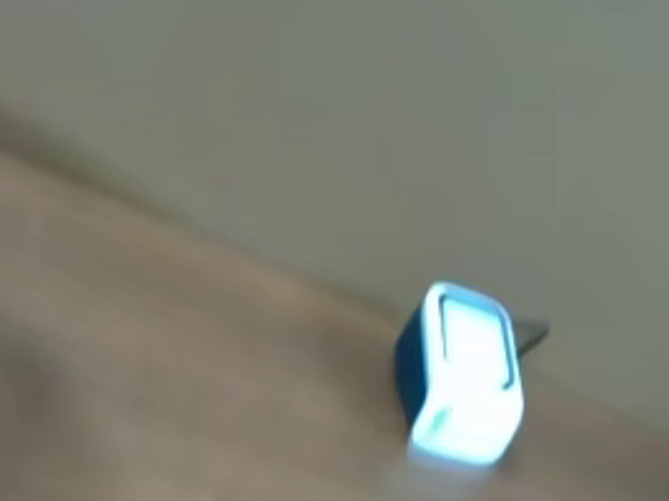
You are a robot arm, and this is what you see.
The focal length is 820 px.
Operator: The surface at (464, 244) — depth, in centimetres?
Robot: Approx. 76.0 cm.
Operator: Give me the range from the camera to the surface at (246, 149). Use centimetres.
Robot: Approx. 71.7 cm.
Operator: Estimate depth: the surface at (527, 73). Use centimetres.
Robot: Approx. 66.8 cm.
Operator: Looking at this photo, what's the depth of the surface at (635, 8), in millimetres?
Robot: Approx. 634 mm.
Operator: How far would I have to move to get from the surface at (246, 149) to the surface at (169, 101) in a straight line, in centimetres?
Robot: Approx. 7.7 cm.
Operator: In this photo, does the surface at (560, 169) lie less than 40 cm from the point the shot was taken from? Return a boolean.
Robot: False
